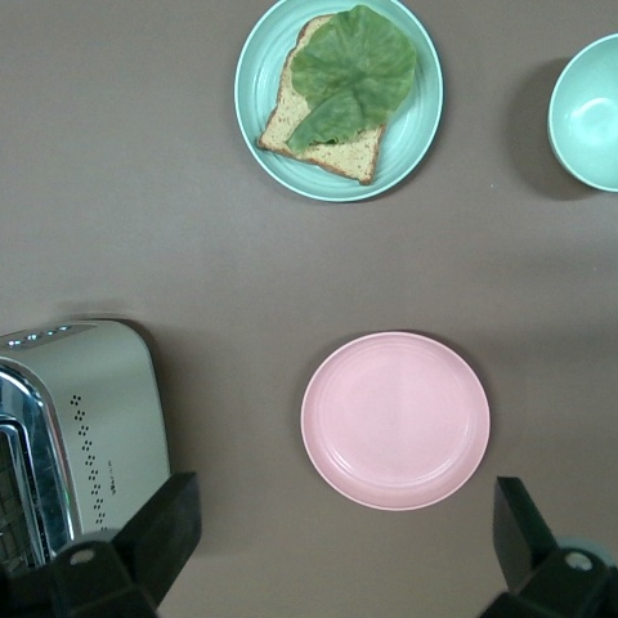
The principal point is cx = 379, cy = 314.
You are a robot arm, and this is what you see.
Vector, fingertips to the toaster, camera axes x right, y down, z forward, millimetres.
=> [-237, 39, 224]
